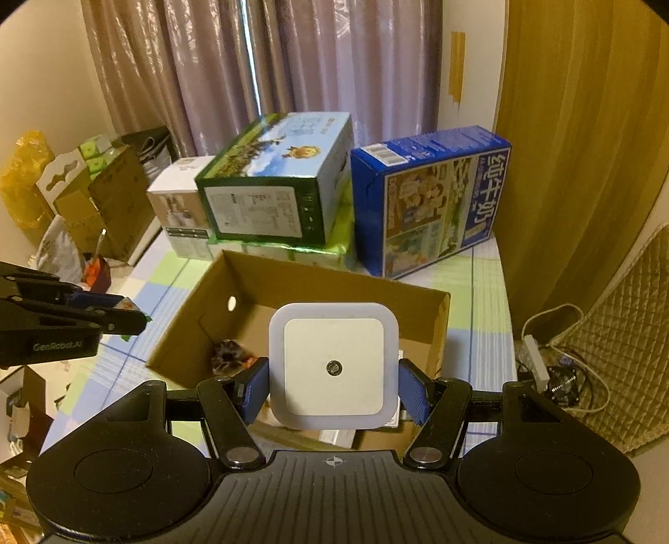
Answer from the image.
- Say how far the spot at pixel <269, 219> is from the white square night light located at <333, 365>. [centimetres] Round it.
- 37 centimetres or so.
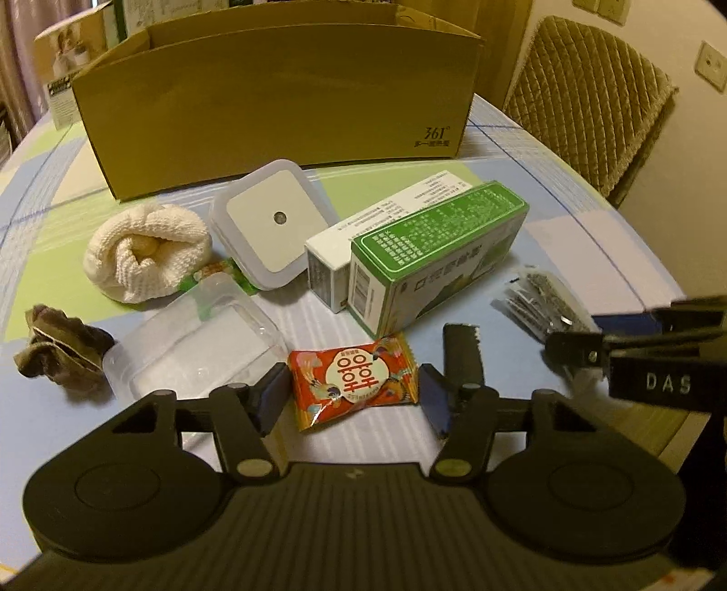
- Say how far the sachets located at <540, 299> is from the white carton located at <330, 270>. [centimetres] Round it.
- 12 centimetres or so.
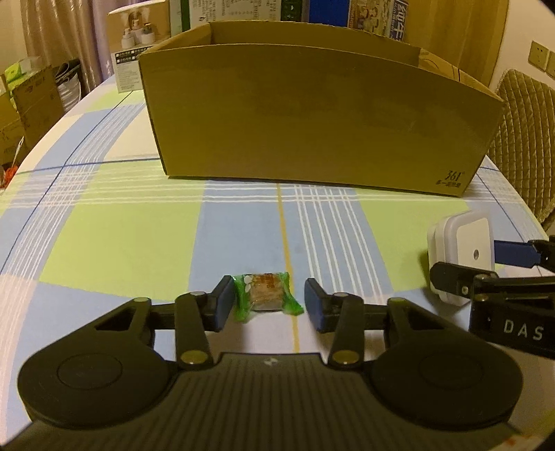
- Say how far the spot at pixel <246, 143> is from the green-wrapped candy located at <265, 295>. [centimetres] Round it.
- 13 centimetres or so.
